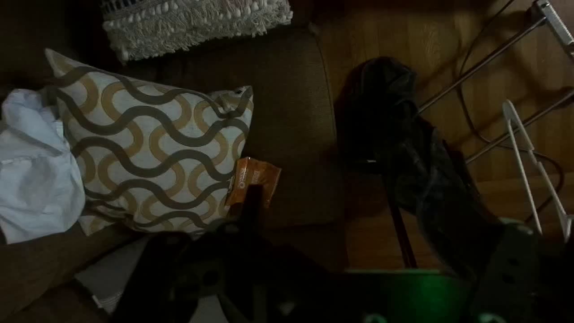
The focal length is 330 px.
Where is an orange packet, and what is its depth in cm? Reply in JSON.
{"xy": [262, 173], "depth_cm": 89.2}
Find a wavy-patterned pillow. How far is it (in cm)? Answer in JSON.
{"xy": [152, 152], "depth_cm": 76.4}
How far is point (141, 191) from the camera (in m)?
0.792
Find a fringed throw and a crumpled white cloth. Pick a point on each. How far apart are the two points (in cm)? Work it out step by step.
Fringed throw: at (197, 27), depth ~ 75.4 cm
Crumpled white cloth: at (35, 166), depth ~ 69.9 cm
Difference across the image ~ 45.8 cm
Depth difference = 75.4 - 69.9 = 5.5 cm
Total distance = sqrt(difference across the image**2 + depth difference**2) = sqrt(45.8**2 + 5.5**2) = 46.1 cm
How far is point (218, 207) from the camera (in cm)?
88.7
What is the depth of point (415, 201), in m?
0.686
